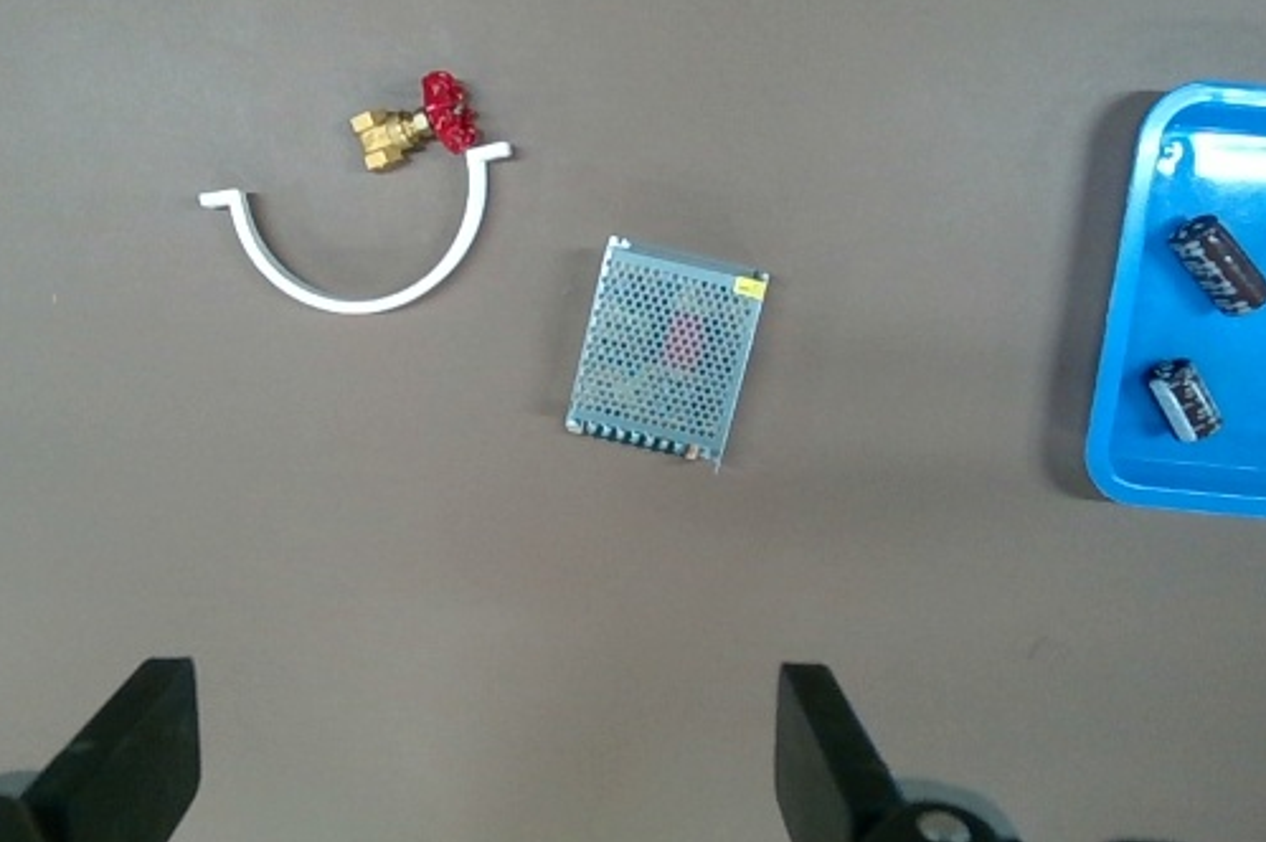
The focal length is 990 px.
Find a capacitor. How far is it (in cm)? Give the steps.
Pixel: (1213, 257)
Edges: (1186, 221), (1253, 310)
Size in the image = √((1253 − 1186)² + (310 − 221)²) = 111 px
Actual size ≈ 6.9 cm
Distance from the camera = focal length × actual size / size in the image = 990 × 6.9 / 111 = 61.5 cm
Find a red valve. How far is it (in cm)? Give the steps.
Pixel: (452, 120)
Edges: (432, 72), (466, 148)
Size in the image = √((466 − 432)² + (148 − 72)²) = 83 px
Actual size ≈ 5.0 cm
Distance from the camera = focal length × actual size / size in the image = 990 × 5.0 / 83 = 59.6 cm
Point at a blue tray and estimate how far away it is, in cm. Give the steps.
Pixel: (1254, 155)
Edges: (1219, 84), (1219, 511)
Size in the image = 511 − 84 = 427 px
Actual size ≈ 26.5 cm
Distance from the camera = focal length × actual size / size in the image = 990 × 26.5 / 427 = 61.4 cm
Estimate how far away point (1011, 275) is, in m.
0.63
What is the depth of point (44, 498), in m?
0.67
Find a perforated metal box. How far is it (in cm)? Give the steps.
Pixel: (673, 323)
Edges: (644, 446), (689, 253)
Size in the image = √((689 − 644)² + (446 − 253)²) = 198 px
Actual size ≈ 12.5 cm
Distance from the camera = focal length × actual size / size in the image = 990 × 12.5 / 198 = 62.5 cm
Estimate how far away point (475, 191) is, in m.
0.61
